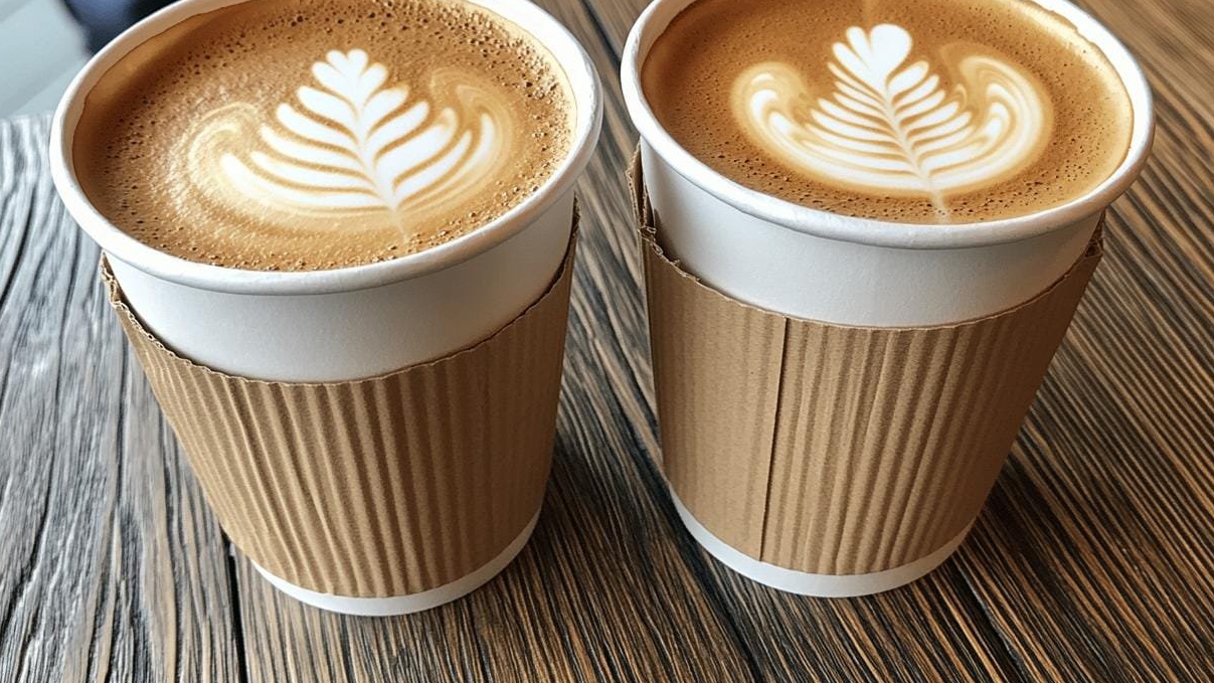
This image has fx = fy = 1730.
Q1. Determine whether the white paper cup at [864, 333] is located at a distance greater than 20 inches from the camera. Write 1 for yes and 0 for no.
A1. 0

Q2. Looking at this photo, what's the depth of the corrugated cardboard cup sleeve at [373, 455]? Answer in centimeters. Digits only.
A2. 29.8

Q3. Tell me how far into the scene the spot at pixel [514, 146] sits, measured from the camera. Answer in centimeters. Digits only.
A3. 30.5

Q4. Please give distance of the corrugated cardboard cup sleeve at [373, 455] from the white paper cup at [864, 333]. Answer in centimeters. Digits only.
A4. 8.6

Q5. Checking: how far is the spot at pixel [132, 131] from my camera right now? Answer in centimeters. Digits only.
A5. 30.8

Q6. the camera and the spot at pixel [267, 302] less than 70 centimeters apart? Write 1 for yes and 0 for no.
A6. 1

